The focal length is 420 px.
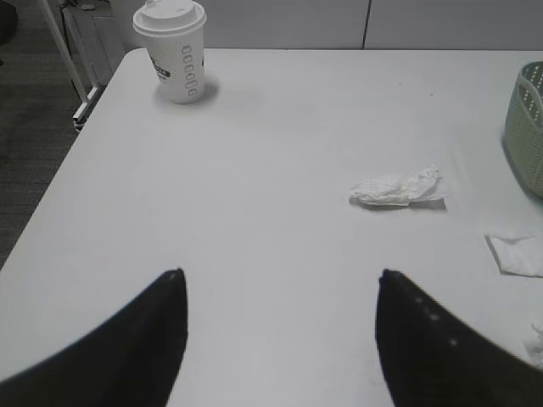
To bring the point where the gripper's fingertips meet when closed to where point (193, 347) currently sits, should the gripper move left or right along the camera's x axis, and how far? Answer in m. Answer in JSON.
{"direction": "left", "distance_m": 0.069}

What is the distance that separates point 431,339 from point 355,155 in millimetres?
445

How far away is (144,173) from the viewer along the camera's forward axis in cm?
49.4

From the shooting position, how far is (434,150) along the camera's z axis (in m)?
0.522

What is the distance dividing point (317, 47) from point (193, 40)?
0.836 ft

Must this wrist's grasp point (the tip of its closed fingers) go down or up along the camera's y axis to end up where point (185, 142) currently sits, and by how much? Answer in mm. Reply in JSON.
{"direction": "up", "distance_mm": 95}

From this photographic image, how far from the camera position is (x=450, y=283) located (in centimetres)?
39.0

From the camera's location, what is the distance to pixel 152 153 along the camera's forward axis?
1.702 ft

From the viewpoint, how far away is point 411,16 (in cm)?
66.1

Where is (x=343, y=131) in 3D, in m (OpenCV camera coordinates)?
(0.091, -0.080, 0.549)

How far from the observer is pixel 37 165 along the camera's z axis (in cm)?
146.4

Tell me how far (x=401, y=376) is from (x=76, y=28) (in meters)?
0.834

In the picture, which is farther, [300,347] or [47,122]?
[47,122]

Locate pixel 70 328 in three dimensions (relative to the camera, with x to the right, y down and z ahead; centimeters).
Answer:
(-17.5, 11.8, 36.2)

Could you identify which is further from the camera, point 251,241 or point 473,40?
point 473,40

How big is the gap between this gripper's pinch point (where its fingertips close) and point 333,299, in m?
0.273

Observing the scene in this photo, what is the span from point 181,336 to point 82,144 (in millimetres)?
480

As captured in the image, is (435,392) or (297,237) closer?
(435,392)

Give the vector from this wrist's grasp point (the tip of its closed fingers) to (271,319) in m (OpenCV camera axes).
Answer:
(-0.005, 0.080, 0.247)

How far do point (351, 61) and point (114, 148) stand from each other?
1.280 ft

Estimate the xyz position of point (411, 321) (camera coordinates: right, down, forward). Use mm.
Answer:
(30, 29, 93)

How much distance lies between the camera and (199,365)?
34.1 centimetres

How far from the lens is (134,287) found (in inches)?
15.35

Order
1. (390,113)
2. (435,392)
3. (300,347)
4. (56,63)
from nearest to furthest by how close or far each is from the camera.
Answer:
(435,392) → (300,347) → (390,113) → (56,63)

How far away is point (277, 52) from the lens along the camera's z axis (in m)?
0.691

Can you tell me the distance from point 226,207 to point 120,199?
120 mm

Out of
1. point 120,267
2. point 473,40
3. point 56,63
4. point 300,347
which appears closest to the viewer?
point 300,347
